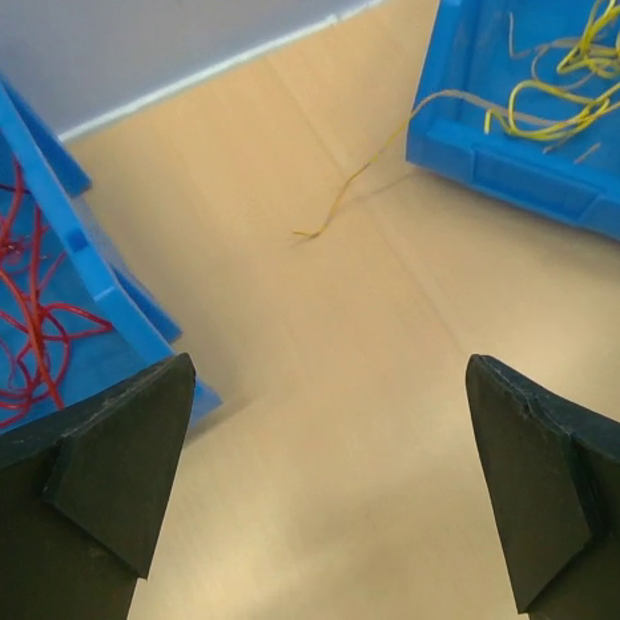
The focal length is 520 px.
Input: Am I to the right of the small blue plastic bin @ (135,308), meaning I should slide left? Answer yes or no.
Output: Yes
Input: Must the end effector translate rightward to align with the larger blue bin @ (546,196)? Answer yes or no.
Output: Yes
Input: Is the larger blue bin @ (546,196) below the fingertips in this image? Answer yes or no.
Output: No.
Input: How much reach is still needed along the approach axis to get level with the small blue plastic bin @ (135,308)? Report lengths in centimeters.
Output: Roughly 5.5 cm.
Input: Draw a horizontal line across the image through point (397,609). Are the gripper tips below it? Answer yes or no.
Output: No.
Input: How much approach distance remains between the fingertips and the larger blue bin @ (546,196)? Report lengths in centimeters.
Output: The larger blue bin @ (546,196): 15.4 cm.
